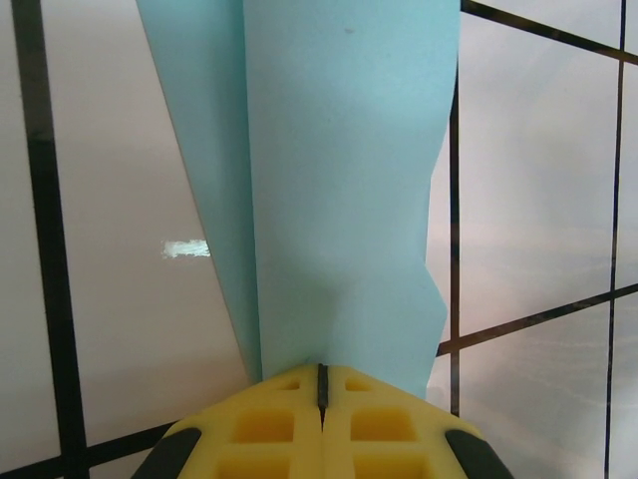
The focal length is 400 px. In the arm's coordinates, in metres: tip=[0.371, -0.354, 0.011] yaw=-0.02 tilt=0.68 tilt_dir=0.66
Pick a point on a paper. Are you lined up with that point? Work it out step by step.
Paper: at (339, 180)
Going straight down, the gripper lands at: (316, 381)
Gap right in the image ≈ 0.004 m
Gap up in the image ≈ 0.048 m
Image right, in the arm's axes = (cos(yaw), sin(yaw)) = (cos(-0.02), sin(-0.02)) = (1.000, -0.020)
Image up, in the arm's axes = (-sin(yaw), cos(yaw)) = (0.020, 1.000)
Move = gap right × image right + gap up × image up = 0.004 × (1.000, -0.020) + 0.048 × (0.020, 1.000) = (0.005, 0.048) m
Goal = tip + move = (0.371, -0.354) + (0.005, 0.048) = (0.376, -0.306) m
Length of the move = √(0.005² + 0.048²) = 0.048 m
Lined up (within 0.02 m)? 0.048 ≥ 0.02, so no
